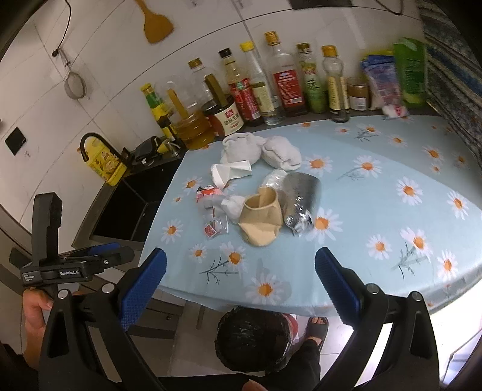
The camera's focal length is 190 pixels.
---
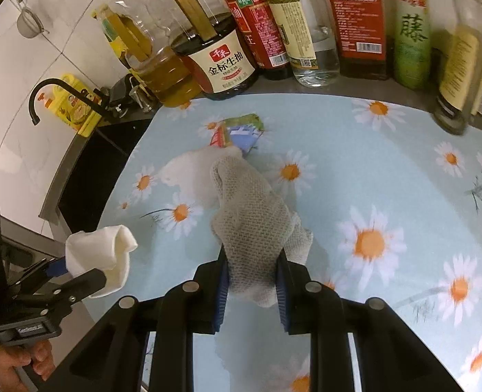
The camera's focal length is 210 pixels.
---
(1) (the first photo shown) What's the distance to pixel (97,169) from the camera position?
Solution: The camera is 63.6 cm from pixel (97,169).
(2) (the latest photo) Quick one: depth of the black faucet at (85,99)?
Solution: It's 46.9 cm away.
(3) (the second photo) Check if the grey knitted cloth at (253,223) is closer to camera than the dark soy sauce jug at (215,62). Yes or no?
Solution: Yes
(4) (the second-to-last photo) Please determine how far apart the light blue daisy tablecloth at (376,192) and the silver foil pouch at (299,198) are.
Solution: Just about 15.3 cm.
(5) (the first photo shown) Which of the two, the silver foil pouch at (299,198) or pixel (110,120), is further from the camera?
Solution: Pixel (110,120), by depth.
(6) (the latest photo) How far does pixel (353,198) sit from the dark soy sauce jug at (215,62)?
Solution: Approximately 23.5 cm.
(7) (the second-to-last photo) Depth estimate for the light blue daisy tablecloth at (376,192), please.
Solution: Depth: 25.4 cm.
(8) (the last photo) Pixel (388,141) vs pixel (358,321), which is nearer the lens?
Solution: pixel (358,321)
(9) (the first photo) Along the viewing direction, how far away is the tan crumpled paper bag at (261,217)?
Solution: Its depth is about 24.9 cm.
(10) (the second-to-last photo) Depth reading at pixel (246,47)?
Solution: Around 32.8 cm.
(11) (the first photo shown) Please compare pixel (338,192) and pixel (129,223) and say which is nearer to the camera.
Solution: Pixel (338,192), by the look of it.
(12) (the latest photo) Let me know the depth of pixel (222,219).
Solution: Approximately 11.2 cm.
